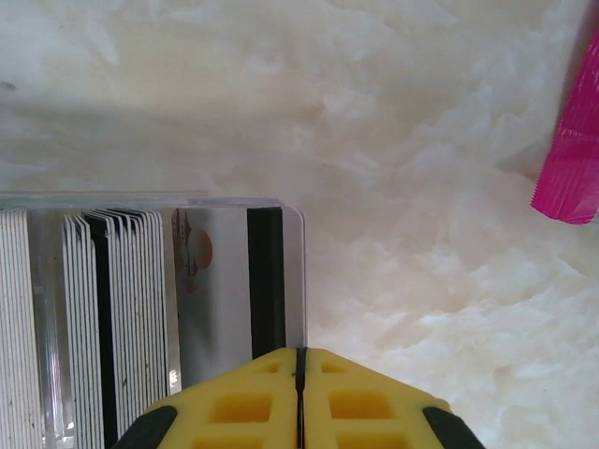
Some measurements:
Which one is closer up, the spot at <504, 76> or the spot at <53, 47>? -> spot at <53, 47>
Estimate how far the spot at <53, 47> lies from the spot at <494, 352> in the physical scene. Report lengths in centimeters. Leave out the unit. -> 24.4
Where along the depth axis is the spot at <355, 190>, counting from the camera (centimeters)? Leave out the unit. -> 16.9
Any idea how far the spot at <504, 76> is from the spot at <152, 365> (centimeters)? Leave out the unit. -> 19.6
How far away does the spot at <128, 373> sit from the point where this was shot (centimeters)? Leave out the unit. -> 8.8
